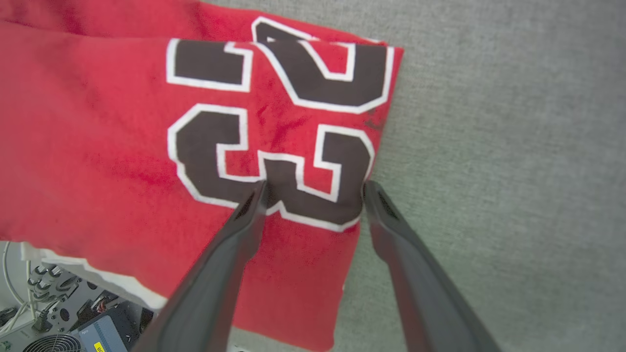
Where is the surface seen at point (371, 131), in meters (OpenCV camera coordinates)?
(0.025, -0.018, 0.101)

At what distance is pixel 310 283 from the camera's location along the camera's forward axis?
0.121m

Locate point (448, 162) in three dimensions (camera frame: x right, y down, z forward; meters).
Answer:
(0.061, -0.005, 0.105)

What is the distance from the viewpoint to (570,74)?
9.4 centimetres

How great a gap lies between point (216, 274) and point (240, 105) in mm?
68

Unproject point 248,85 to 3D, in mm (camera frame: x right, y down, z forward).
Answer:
(-27, -36, 99)

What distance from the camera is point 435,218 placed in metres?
0.109

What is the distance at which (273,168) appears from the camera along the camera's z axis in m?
0.109

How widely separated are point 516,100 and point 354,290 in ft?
0.374

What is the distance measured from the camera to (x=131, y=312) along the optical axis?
0.430 m

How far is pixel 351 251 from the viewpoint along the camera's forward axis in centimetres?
11.5

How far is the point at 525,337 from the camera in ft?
0.358

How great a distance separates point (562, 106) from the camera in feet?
0.314

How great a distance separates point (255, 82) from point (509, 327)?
0.164 meters

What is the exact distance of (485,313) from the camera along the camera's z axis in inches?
4.36

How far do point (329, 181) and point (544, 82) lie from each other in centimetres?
10.0

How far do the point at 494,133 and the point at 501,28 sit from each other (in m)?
0.044

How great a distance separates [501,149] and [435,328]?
0.084 meters
